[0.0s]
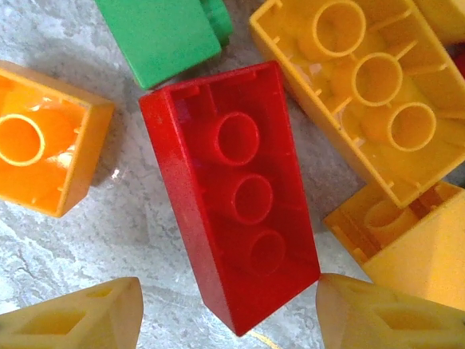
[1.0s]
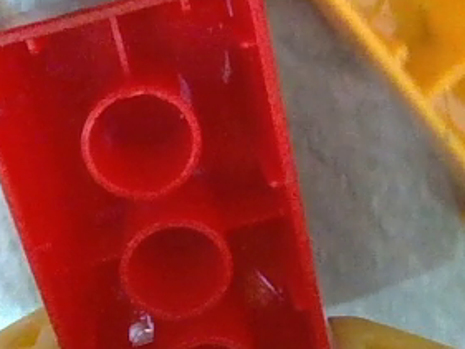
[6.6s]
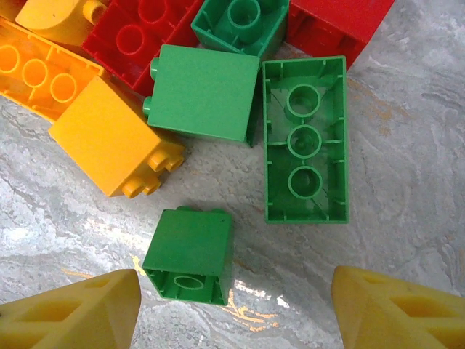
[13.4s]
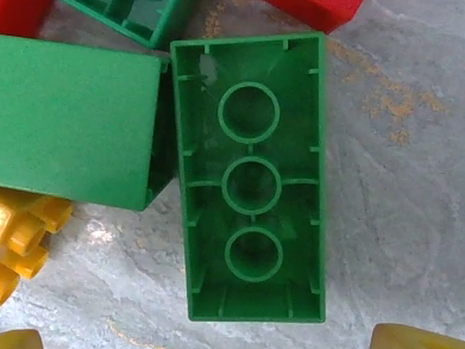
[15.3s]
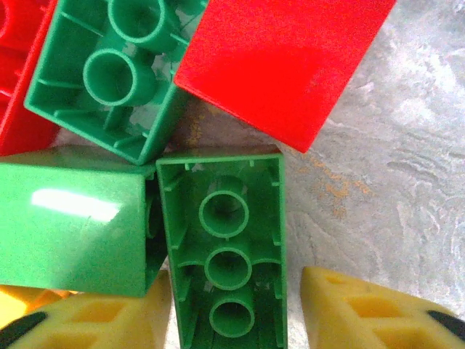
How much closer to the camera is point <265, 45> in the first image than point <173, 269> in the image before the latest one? 5.5 cm
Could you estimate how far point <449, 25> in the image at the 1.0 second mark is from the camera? ~7.6 cm
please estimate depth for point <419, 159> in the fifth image ~9.0 cm
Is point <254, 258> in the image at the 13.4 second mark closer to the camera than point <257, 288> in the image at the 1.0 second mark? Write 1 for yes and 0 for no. 0
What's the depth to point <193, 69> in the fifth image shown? ~5.7 cm
